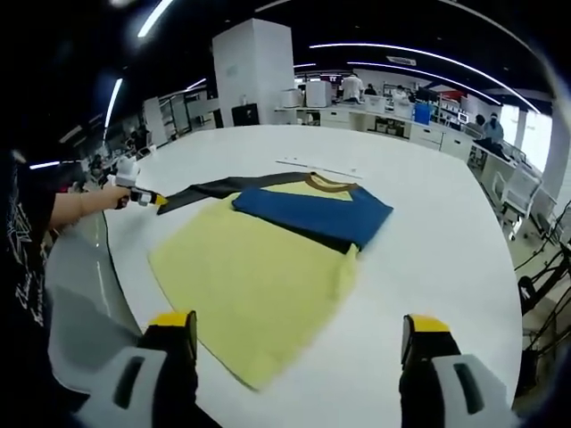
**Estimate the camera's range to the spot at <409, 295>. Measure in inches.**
Its depth is about 8.3 inches.

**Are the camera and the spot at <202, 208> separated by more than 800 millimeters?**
Nope.

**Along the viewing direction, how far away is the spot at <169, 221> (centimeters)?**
38.3 centimeters, roughly.

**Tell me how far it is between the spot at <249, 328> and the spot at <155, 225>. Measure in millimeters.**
About 371 millimeters apart.

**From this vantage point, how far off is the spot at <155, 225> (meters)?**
Around 0.378 meters.

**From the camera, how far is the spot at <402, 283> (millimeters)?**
Around 228 millimeters.

